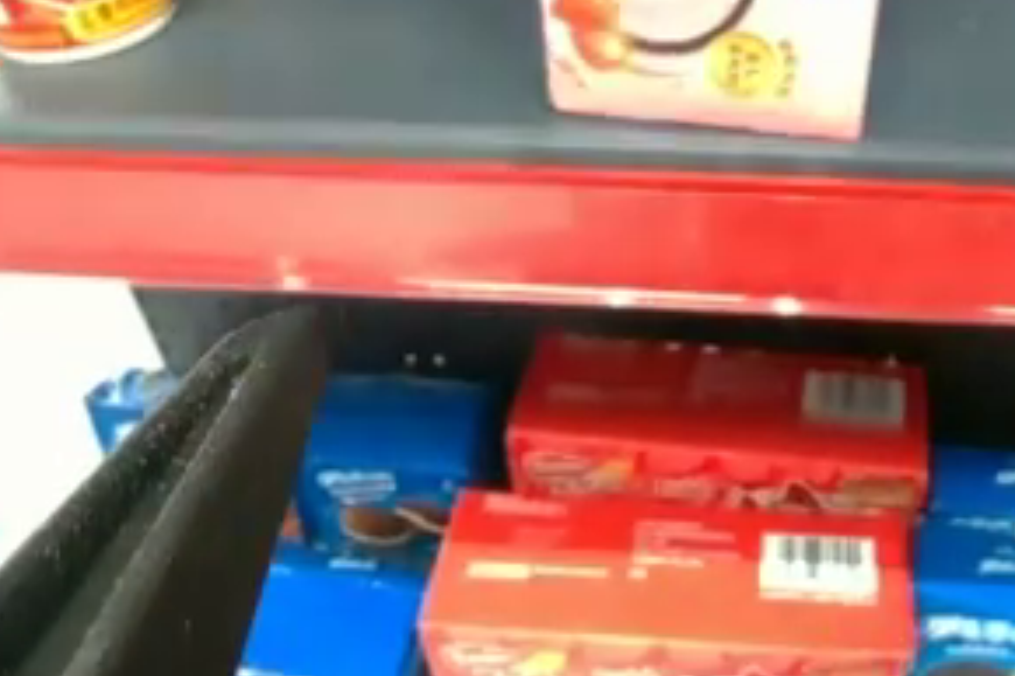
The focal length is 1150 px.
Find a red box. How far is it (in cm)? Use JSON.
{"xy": [670, 642], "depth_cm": 55.7}
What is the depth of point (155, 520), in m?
0.092
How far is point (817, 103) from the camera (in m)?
0.342
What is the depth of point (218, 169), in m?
0.359
